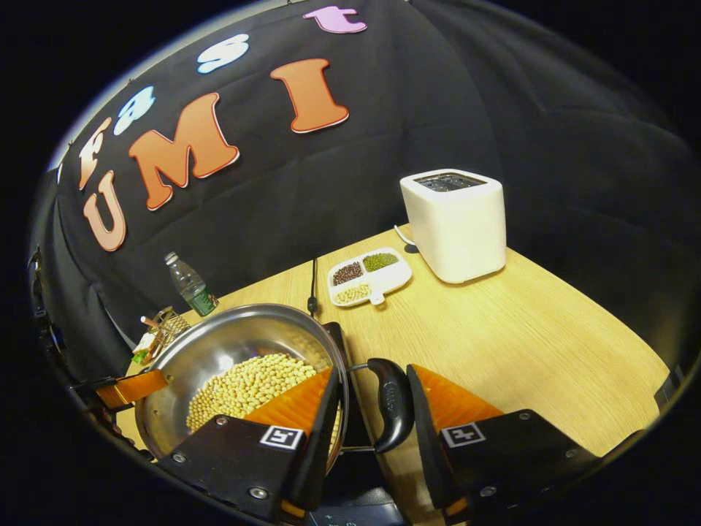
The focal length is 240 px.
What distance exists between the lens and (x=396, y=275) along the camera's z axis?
1.369ft

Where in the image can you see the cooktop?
(355, 402)

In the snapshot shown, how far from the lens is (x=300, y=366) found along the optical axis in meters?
0.22

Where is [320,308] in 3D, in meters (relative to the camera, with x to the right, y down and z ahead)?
(-0.059, 0.099, 0.439)

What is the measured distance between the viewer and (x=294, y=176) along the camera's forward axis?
2.062 ft

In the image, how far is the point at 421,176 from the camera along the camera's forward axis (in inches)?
15.88

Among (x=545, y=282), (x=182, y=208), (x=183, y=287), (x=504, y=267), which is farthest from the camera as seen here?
(x=182, y=208)

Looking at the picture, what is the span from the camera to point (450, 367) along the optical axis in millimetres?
226

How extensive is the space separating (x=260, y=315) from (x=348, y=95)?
0.71m

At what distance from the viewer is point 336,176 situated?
0.65 m

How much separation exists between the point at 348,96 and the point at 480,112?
0.46 m

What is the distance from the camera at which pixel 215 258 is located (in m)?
0.66

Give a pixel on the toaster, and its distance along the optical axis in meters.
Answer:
(456, 223), 0.280 meters

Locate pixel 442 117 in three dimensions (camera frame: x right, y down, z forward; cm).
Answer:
(28.6, -54.7, 58.4)

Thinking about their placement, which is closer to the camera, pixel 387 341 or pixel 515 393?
pixel 515 393

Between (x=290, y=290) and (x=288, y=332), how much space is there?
0.33m

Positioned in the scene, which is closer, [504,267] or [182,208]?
[504,267]

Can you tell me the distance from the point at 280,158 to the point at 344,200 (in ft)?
0.80

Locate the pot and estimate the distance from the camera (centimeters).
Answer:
(222,351), 25.3 centimeters

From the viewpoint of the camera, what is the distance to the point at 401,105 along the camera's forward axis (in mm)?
563
